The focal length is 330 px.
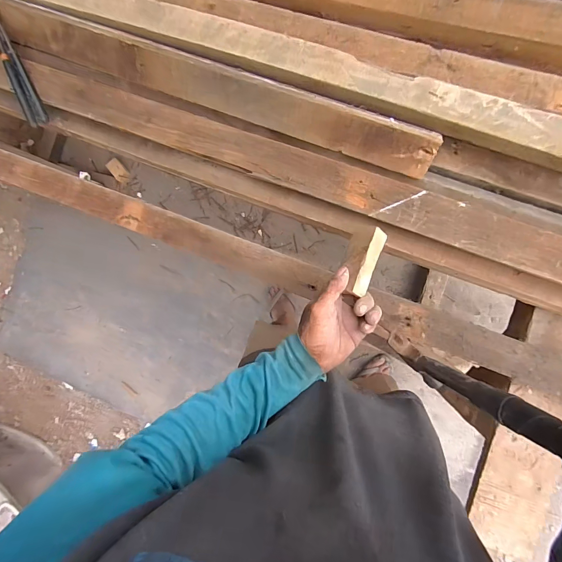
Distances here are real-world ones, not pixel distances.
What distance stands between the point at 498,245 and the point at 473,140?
5.81 inches

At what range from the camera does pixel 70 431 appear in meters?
1.445

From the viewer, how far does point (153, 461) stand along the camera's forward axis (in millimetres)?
329

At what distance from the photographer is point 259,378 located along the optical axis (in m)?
0.393

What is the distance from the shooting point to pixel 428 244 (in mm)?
509

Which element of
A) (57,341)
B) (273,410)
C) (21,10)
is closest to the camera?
(273,410)

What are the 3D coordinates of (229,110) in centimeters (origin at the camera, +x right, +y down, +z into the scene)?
(-8.1, -26.7, 51.7)

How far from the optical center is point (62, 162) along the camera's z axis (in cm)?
142.8

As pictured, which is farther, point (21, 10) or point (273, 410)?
point (21, 10)

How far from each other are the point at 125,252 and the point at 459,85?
4.316 ft

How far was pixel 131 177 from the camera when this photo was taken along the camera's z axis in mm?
1391

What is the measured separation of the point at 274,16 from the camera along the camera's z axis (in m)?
0.523

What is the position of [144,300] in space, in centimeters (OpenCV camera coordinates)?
(-57.6, 8.3, 139.9)

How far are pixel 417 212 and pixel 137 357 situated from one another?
1.285 meters

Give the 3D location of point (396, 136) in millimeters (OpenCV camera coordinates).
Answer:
(161, -201, 462)

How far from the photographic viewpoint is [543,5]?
46.2 cm

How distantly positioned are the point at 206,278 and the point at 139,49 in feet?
3.056

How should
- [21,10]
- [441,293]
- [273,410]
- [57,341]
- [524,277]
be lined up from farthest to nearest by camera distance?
[57,341]
[441,293]
[21,10]
[524,277]
[273,410]

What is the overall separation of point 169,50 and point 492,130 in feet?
1.604

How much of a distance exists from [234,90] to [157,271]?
102.6cm

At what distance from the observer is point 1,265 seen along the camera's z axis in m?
1.487

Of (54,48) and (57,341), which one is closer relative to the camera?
(54,48)

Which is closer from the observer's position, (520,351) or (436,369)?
(436,369)
